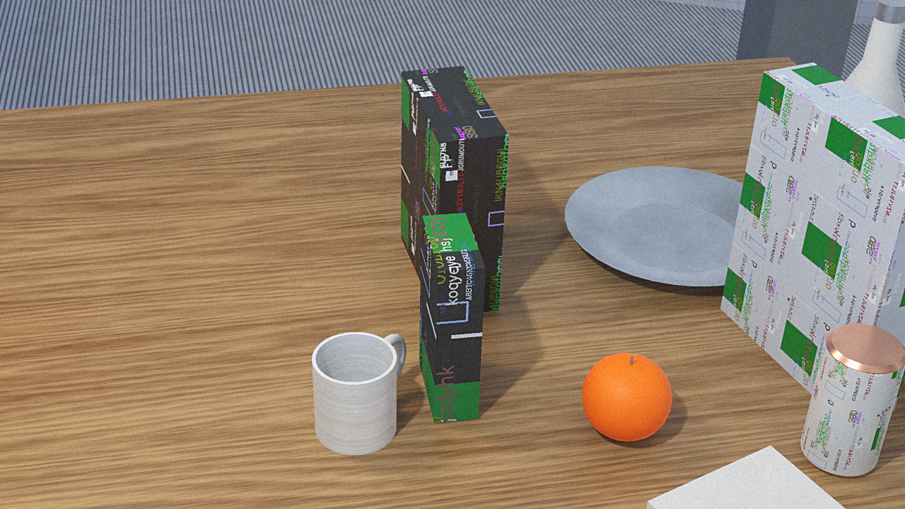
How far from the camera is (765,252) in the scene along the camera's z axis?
3.800 ft

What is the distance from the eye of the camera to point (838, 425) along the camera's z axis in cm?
101.7

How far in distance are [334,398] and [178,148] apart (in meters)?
0.597

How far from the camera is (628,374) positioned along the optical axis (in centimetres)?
104.4

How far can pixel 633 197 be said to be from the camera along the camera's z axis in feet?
4.654

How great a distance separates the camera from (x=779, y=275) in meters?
1.145

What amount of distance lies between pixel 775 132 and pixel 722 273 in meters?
0.226

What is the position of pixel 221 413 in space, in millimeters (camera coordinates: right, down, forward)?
(-208, 143, 1095)

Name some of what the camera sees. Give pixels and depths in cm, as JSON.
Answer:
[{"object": "box", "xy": [453, 164], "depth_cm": 112.8}, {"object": "can", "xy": [853, 399], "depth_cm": 99.8}]

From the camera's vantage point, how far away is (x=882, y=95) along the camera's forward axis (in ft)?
3.909

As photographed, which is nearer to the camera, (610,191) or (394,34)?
(610,191)

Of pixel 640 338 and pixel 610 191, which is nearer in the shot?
pixel 640 338

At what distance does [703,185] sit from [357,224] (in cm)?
41.0

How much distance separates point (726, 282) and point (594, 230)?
0.180 metres

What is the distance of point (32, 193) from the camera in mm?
1406

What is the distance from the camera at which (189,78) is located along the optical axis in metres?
3.134

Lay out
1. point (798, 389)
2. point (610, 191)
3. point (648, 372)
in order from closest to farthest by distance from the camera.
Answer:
1. point (648, 372)
2. point (798, 389)
3. point (610, 191)

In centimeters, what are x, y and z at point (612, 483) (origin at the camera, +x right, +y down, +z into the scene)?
(13.6, 19.5, 103.4)
